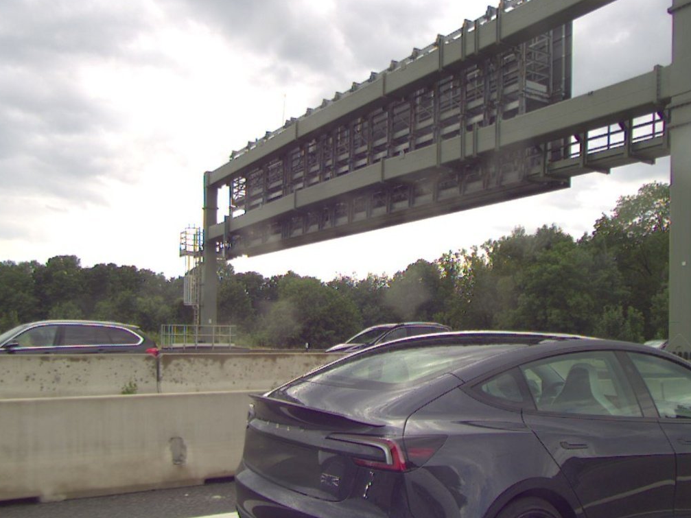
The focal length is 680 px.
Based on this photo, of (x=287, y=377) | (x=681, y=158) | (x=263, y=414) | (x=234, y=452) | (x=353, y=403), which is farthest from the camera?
(x=681, y=158)

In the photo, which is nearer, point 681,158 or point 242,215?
point 681,158

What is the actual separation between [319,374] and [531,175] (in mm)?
17891

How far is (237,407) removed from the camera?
3644mm

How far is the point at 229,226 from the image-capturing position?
113ft

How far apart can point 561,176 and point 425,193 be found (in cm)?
498

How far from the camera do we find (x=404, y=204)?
24.1 metres

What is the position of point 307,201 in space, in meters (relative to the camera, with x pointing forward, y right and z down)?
(28.34, -1.63, -2.27)

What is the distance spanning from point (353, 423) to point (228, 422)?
92cm

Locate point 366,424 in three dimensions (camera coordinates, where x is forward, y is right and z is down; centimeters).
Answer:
(286, 9, 68)

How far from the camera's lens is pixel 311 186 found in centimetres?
2738

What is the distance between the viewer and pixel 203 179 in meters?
37.5

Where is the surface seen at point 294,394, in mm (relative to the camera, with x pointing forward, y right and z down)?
(3008, -230, 586)

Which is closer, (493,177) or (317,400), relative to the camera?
(317,400)

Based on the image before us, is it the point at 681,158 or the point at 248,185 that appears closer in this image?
the point at 681,158

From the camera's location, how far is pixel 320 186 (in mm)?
27166

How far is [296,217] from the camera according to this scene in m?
30.4

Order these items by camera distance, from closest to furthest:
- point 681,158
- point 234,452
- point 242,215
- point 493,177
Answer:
point 234,452
point 681,158
point 493,177
point 242,215

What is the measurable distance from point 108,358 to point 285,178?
2198cm

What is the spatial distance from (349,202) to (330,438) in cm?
2433

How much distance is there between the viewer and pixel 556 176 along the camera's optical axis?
19.4 meters

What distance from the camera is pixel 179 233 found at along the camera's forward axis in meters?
37.8

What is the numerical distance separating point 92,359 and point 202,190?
1122 inches
